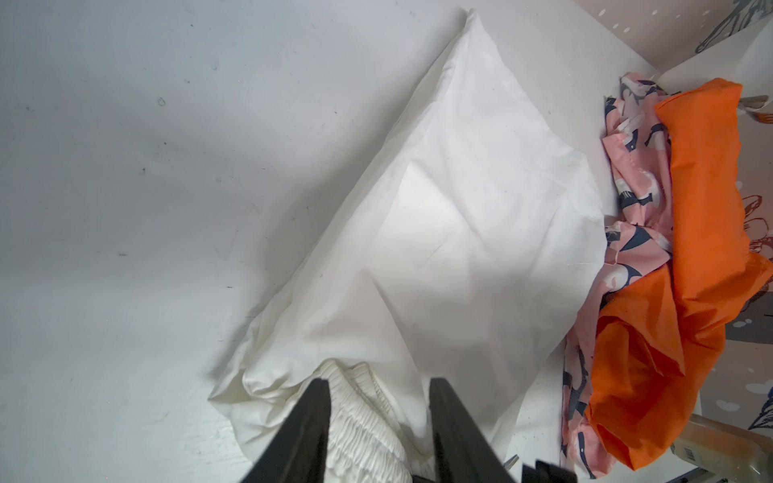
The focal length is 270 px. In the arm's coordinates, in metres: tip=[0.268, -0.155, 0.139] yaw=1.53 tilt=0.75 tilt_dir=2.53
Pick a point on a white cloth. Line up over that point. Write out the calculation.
White cloth: pixel (444, 277)
Going straight down, the gripper lands at: (306, 329)
Gap right in the image ≈ 0.135 m
Gap up in the image ≈ 0.038 m
Image right, in the arm's axes = (cos(yaw), sin(yaw)) = (cos(1.53), sin(1.53)) = (0.041, 0.999)
Image up, in the arm's axes = (-sin(yaw), cos(yaw)) = (-0.999, 0.041)
Move = gap right × image right + gap up × image up = 0.135 × (0.041, 0.999) + 0.038 × (-0.999, 0.041) = (-0.032, 0.136) m
New position = tip + move = (0.268, -0.155) + (-0.032, 0.136) = (0.236, -0.019) m
Length of the move = √((-0.032)² + 0.136²) = 0.140 m
Lined up before the move (within 0.02 m)? 0.140 ≥ 0.02, so no
